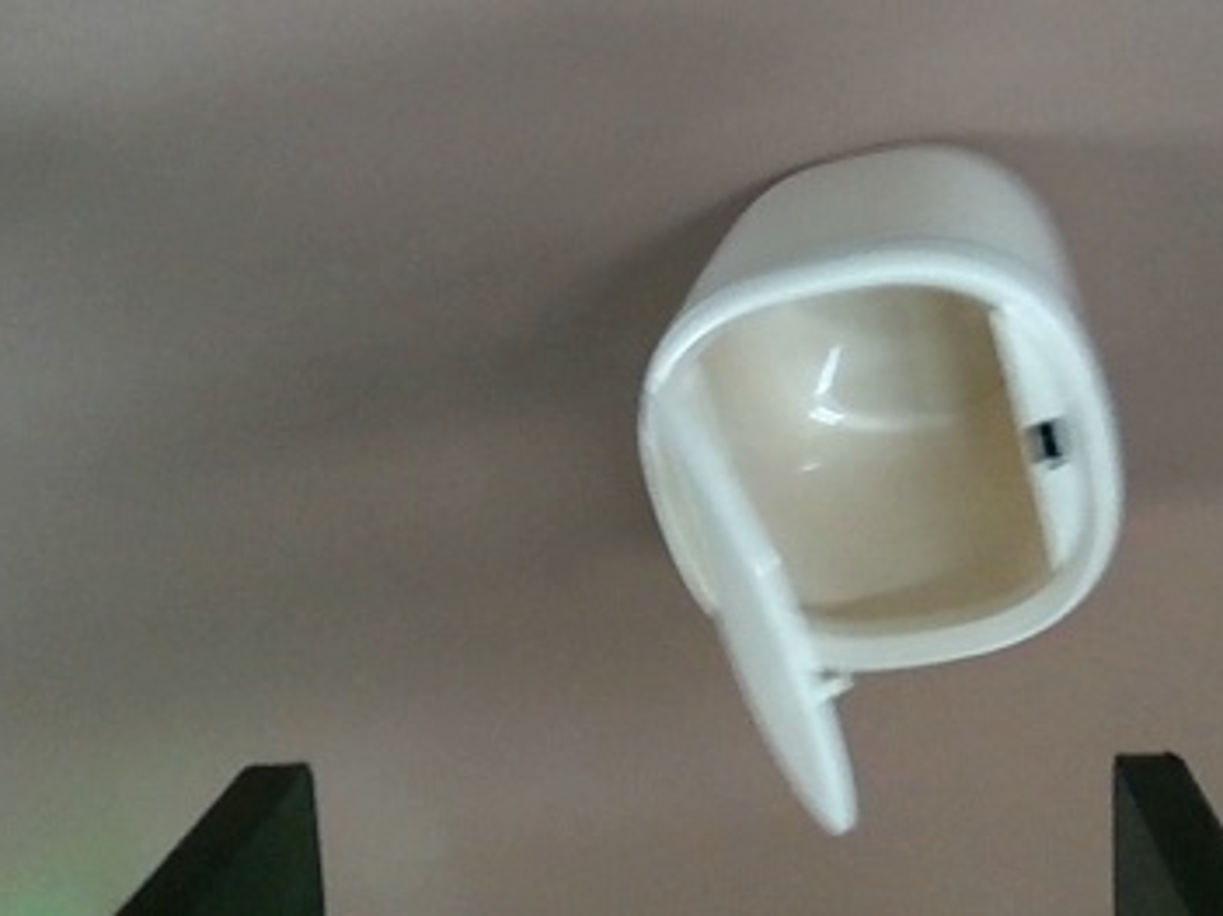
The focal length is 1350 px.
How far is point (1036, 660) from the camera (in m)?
0.561
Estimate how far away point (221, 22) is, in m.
0.489
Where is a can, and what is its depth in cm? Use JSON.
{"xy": [886, 454], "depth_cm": 50.0}
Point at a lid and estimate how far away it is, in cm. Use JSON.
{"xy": [782, 670], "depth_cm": 37.2}
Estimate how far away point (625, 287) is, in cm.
51.2
